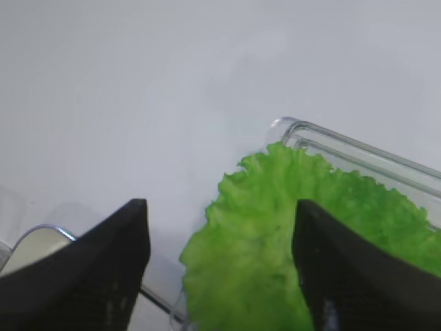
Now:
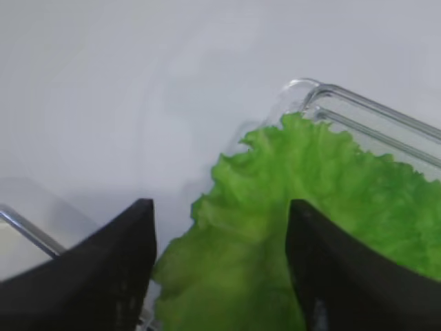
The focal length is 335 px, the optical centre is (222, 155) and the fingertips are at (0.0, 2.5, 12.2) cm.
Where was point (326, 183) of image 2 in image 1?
[306, 193]
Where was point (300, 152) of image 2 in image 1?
[284, 170]
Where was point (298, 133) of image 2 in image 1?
[281, 156]
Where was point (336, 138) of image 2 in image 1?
[312, 160]
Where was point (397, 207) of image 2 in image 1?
[365, 211]
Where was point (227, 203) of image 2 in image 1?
[230, 208]
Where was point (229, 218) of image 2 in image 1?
[232, 219]
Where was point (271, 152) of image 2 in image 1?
[261, 171]
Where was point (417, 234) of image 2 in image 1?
[379, 230]
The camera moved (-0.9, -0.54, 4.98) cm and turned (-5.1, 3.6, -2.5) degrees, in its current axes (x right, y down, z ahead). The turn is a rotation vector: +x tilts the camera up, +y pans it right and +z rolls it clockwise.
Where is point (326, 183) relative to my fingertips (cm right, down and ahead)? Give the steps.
Same point in image 1: (306, 193)
Lens distortion: small
Without the rotation = (306, 193) rotated by (5.1, -3.6, 2.5) degrees = (282, 166)
Disparity in x = 282 - 326 = -44 px
Pixels from centre = 282 - 222 = 60 px
Depth = (focal length * move right - pixels from centre * move ahead) / disparity = (335 * (-0.9) - 60 * 4.98) / (-44) = (-301.5 - 298.8) / (-44) = -600.3 / (-44) = 13.6 cm
Right of the camera = (x - centre x) * depth / focal length = (326 - 222) * 13.6 / 335 = 4.2 cm
Down from the camera = (y - centre y) * depth / focal length = (183 - 155) * 13.6 / 335 = 1.1 cm
From the fingertips = (right, down, depth) - fingertips = (4.2, 1.1, 13.6) - (0.0, 2.5, 12.2) = (4.2, -1.4, 1.4) cm
Would closing now pinch that exact spot? no
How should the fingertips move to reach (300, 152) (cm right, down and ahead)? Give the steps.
Same point in image 1: (284, 170)
Lens distortion: small
Without the rotation = (284, 170) rotated by (5.1, -3.6, 2.5) degrees = (262, 142)
Disparity in x = 262 - 300 = -38 px
Pixels from centre = 262 - 222 = 40 px
Depth = (focal length * move right - pixels from centre * move ahead) / disparity = (335 * (-0.9) - 40 * 4.98) / (-38) = (-301.5 - 199.2) / (-38) = -500.7 / (-38) = 13.2 cm
Right of the camera = (x - centre x) * depth / focal length = (300 - 222) * 13.2 / 335 = 3.1 cm
Down from the camera = (y - centre y) * depth / focal length = (152 - 155) * 13.2 / 335 = -0.1 cm
From the fingertips = (right, down, depth) - fingertips = (3.1, -0.1, 13.2) - (0.0, 2.5, 12.2) = (3.1, -2.6, 1.0) cm
Would closing now pinch that exact spot? no
